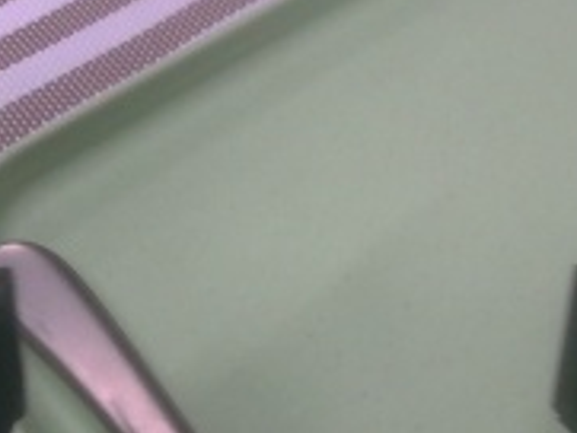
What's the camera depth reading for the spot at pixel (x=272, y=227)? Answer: 160 millimeters
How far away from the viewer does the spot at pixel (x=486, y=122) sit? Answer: 180 millimeters
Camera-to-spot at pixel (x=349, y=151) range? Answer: 172 millimeters
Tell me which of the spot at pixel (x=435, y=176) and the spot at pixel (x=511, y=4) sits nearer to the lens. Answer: the spot at pixel (x=435, y=176)
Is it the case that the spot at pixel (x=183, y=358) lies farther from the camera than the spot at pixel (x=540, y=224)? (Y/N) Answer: N
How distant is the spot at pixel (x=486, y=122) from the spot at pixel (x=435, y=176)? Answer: 22 millimeters
